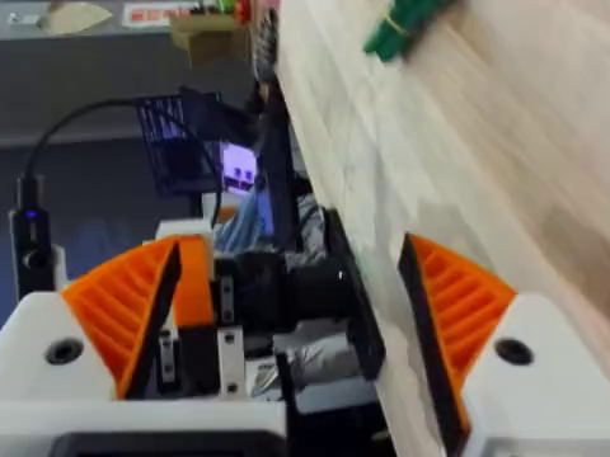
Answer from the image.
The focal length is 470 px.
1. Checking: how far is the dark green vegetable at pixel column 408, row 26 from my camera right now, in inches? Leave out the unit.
11.5
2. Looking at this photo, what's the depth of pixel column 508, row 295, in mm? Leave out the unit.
196
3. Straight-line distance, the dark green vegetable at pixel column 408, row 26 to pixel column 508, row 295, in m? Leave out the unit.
0.183
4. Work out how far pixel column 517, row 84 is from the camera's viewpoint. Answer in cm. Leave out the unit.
22.0
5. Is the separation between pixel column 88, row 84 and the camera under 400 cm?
yes
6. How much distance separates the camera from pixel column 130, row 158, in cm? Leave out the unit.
234.0
